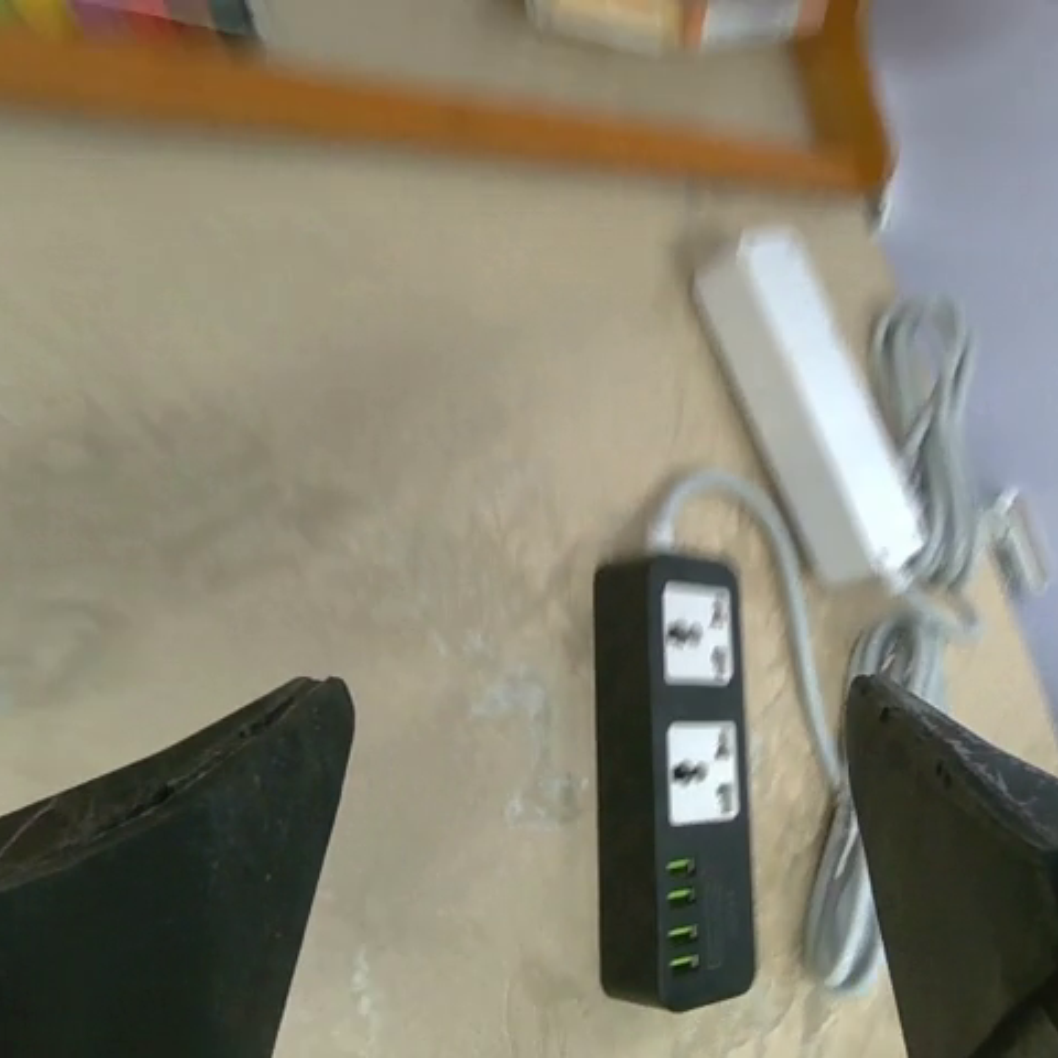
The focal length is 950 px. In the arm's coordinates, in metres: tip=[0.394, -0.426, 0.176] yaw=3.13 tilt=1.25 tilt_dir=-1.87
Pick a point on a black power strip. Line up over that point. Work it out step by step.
Black power strip: pixel (666, 596)
Going straight down, the gripper lands at: (237, 761)
Offset right in the picture ~ 0.135 m
Offset up in the picture ~ 0.066 m
Picture right, in the arm's axes = (cos(yaw), sin(yaw)) = (cos(3.13), sin(3.13)) = (-1.000, 0.012)
Picture up, in the arm's axes = (-sin(yaw), cos(yaw)) = (-0.012, -1.000)
Move = offset right * picture right + offset up * picture up = 0.135 * (-1.000, 0.012) + 0.066 * (-0.012, -1.000) = (-0.136, -0.064) m
Target = tip + move = (0.394, -0.426) + (-0.136, -0.064) = (0.258, -0.490) m
Distance to move = sqrt((-0.136)**2 + (-0.064)**2) = 0.150 m
Already lined up (within 0.02 m)? 0.150 >= 0.02, so no
